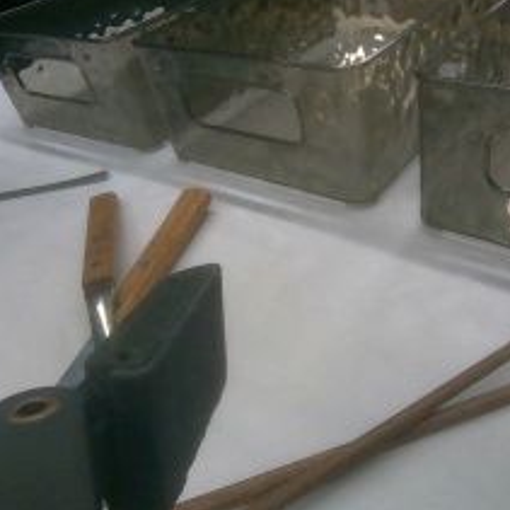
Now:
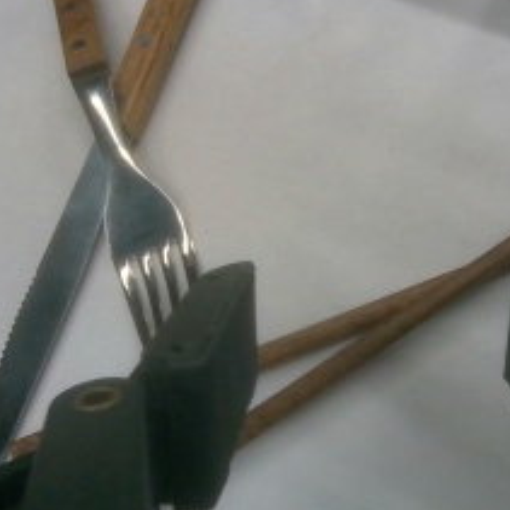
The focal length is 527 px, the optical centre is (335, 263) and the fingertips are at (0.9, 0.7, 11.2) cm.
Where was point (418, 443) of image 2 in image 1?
out of view
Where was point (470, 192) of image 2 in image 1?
[377, 378]
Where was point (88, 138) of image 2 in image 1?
[86, 333]
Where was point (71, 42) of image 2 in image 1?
[90, 262]
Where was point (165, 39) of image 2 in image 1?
[161, 262]
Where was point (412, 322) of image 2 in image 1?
[302, 489]
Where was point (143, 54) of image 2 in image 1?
[143, 272]
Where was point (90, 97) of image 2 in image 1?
[95, 301]
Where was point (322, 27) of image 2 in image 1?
[282, 256]
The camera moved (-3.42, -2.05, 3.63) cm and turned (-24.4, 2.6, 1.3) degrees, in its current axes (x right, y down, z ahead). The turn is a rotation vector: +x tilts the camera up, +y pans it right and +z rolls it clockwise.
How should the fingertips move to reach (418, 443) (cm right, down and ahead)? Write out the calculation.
Same point in image 1: out of view, so can't triangulate
Estimated depth ≈ 13.2 cm
Right of the camera = (x - centre x) · depth / focal length = (418 - 335) · 13.2 / 527 = 2.1 cm
Down from the camera = (y - centre y) · depth / focal length = (443 - 263) · 13.2 / 527 = 4.5 cm
From the fingertips = (right, down, depth) - fingertips = (2.1, 4.5, 13.2) - (0.9, 0.7, 11.2) = (1.2, 3.8, 2.0) cm
Between the fingers? no
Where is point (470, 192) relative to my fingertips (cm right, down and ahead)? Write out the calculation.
Same point in image 1: (377, 378)
Lens distortion: small
With the camera's turn undone = (377, 378) rotated by (24.4, -2.6, -1.3) degrees = (353, 149)
Shift in x = 353 - 470 = -117 px
Pixels from centre = 353 - 335 = 18 px
Depth = (focal length · move right - pixels from centre · move ahead) / shift = (527 · (-3.42) - 18 · 3.63) / (-117) = (-1802.34 - 65.34) / (-117) = -1867.68 / (-117) = 16.0 cm
Right of the camera = (x - centre x) · depth / focal length = (470 - 335) · 16.0 / 527 = 4.1 cm
Down from the camera = (y - centre y) · depth / focal length = (192 - 263) · 16.0 / 527 = -2.2 cm
From the fingertips = (right, down, depth) - fingertips = (4.1, -2.2, 16.0) - (0.9, 0.7, 11.2) = (3.2, -2.9, 4.8) cm
Between the fingers? no
